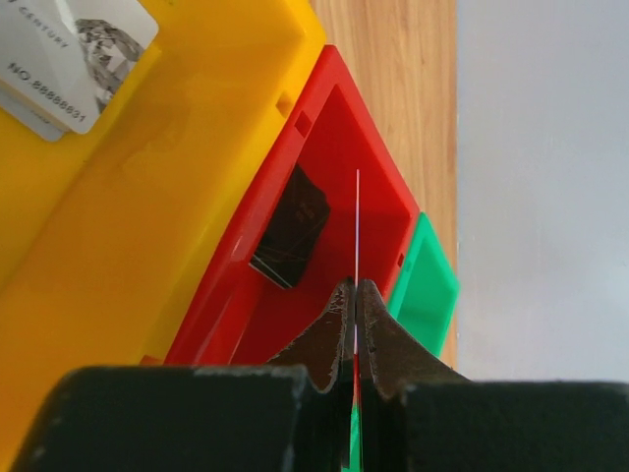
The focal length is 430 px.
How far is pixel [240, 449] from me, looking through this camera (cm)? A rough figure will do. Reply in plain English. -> From the viewpoint of this photo, pixel [240, 449] is 3 cm away.
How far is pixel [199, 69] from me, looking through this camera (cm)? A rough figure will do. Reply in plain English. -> From the viewpoint of this photo, pixel [199, 69] is 17 cm away.
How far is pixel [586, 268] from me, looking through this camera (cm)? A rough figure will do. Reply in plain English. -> From the viewpoint of this photo, pixel [586, 268] is 48 cm away.
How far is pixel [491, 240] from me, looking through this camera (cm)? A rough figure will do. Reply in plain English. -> From the viewpoint of this photo, pixel [491, 240] is 54 cm away.
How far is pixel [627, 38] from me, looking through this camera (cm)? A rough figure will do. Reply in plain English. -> From the viewpoint of this photo, pixel [627, 38] is 37 cm away.
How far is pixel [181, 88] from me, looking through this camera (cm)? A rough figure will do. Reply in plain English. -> From the viewpoint of this photo, pixel [181, 88] is 17 cm away.
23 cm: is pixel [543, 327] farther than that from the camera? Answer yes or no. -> yes
